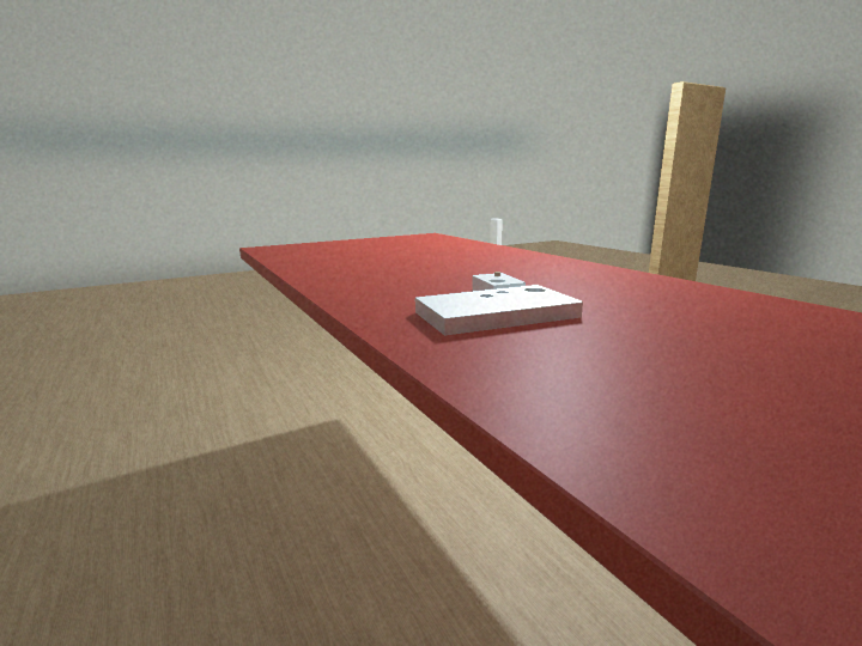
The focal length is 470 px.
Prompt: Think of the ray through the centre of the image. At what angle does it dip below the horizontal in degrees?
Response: Approx. 17°

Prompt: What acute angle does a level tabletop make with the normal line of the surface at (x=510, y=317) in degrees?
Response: Approx. 1°

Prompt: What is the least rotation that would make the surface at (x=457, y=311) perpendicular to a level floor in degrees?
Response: Approx. 88°

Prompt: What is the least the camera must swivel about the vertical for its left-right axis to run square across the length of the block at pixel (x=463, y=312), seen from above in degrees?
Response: Approx. 70°

